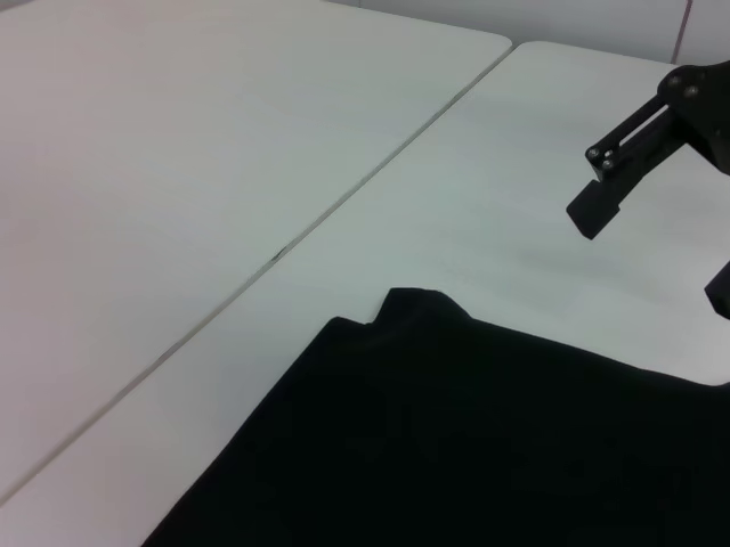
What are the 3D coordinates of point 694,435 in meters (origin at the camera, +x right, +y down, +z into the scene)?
(0.158, 0.075, 0.329)

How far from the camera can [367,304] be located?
420 millimetres

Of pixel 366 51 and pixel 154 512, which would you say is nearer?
pixel 154 512

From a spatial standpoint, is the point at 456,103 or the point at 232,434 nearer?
the point at 232,434

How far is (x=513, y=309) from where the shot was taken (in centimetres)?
41.6

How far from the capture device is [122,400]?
366mm

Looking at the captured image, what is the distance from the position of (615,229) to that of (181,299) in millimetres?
293

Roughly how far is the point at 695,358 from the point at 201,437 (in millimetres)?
267

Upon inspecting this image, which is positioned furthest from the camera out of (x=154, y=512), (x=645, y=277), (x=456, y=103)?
(x=456, y=103)

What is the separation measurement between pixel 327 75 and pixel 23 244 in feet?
1.12

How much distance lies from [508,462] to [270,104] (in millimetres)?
427

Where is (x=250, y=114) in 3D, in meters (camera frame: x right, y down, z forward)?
(-0.095, -0.145, 0.622)

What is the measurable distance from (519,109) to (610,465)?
0.40m

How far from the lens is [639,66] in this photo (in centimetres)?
70.5

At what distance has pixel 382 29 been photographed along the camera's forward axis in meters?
0.79

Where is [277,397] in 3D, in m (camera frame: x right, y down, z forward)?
(-0.041, 0.062, 0.360)

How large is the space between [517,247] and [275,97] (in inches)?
11.70

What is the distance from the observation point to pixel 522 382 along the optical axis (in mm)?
358

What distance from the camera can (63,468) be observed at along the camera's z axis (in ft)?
1.09

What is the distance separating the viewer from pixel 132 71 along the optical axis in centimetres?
69.4

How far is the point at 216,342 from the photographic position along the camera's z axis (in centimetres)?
39.8

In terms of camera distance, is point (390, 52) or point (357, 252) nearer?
point (357, 252)

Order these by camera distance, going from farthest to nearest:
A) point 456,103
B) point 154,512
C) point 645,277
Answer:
1. point 456,103
2. point 645,277
3. point 154,512
